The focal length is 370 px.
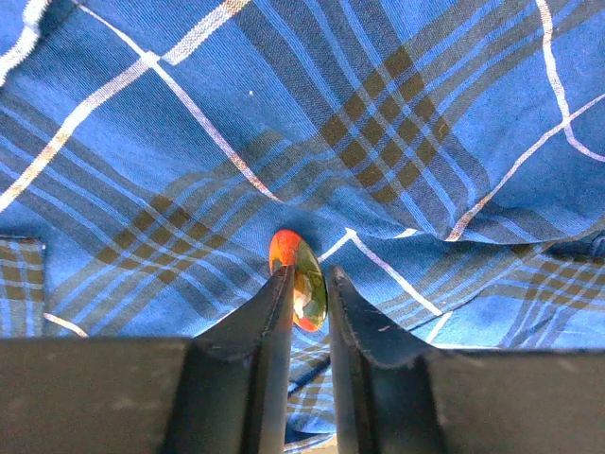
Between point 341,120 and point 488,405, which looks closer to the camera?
point 488,405

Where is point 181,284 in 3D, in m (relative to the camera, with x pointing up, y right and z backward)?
(-0.025, -0.055, -0.162)

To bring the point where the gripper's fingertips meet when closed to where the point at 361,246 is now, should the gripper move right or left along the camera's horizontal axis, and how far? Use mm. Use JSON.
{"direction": "right", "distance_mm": 23}

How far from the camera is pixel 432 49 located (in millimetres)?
112

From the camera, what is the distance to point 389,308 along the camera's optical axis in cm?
17.4

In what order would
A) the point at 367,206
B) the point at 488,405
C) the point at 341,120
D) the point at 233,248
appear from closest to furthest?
the point at 488,405, the point at 341,120, the point at 367,206, the point at 233,248

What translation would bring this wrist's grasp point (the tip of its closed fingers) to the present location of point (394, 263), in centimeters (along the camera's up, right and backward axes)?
(0.3, 3.8, -1.3)

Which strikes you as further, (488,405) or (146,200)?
(146,200)

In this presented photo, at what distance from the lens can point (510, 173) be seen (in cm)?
14.7

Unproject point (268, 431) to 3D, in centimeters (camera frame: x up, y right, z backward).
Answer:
(-3.9, -0.7, -6.9)

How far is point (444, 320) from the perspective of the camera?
185 mm

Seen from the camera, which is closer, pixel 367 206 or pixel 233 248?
pixel 367 206

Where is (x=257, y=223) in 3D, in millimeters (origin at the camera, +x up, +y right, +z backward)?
(2, -20, -152)

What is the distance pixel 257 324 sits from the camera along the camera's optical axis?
0.287 ft

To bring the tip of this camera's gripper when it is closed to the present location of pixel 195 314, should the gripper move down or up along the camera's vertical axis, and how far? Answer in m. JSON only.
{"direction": "down", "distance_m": 0.021}

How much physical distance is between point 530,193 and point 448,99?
0.199 feet

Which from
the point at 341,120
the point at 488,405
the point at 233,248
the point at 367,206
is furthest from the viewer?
the point at 233,248

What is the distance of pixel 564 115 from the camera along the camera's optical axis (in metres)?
0.142

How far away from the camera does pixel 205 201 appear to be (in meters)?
0.144

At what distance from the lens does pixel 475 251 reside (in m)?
0.164

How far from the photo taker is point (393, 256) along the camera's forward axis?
0.533ft

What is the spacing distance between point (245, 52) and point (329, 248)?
9.0 cm

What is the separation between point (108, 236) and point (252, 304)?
0.255 feet

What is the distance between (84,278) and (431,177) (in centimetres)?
14.1

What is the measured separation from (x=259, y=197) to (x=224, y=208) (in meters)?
0.015

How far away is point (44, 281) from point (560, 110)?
213mm

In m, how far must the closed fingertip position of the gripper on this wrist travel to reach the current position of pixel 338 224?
0.025
